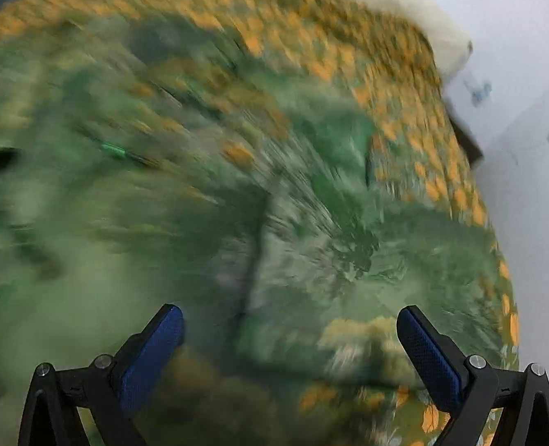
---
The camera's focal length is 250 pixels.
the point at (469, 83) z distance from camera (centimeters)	101.0
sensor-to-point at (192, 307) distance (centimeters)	10.5
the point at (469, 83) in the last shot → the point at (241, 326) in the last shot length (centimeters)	174.6
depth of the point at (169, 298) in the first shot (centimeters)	10.2
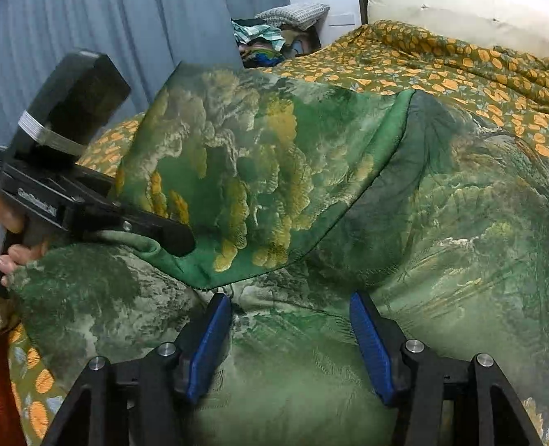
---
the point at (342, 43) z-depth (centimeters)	128.2
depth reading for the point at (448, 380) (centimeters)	5.4
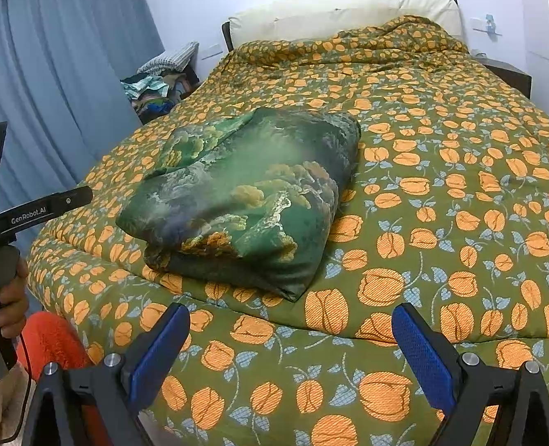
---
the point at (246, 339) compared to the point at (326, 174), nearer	point at (246, 339)
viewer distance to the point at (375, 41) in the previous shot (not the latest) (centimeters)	110.0
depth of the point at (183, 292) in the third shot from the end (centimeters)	10.7
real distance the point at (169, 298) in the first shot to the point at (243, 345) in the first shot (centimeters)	3.9
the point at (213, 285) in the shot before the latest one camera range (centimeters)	15.0
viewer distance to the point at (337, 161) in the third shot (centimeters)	34.3
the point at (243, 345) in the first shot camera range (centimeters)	10.3
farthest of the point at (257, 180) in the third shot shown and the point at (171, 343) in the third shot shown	point at (257, 180) in the third shot shown
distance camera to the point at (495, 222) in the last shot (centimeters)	22.9
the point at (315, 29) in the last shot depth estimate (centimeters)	129.9
